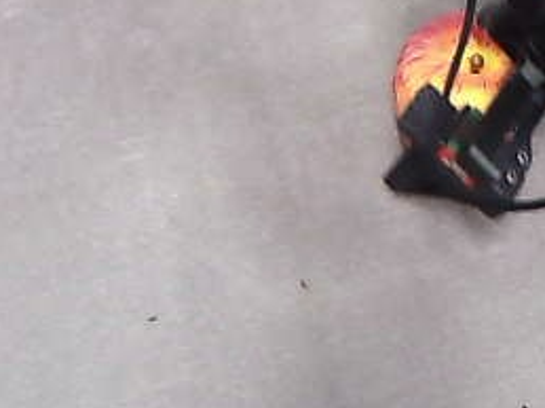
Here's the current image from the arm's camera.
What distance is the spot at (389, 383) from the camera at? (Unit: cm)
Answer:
42.3
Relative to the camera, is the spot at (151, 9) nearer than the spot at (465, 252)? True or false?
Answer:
false
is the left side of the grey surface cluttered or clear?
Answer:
clear, apart from a small dark speck
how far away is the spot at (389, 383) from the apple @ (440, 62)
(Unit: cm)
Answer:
14.9
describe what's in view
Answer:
A black gripper with cables is over a red and yellow apple at the upper right of a mostly bare grey surface.
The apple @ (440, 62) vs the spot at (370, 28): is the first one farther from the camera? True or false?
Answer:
false
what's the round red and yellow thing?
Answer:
an apple
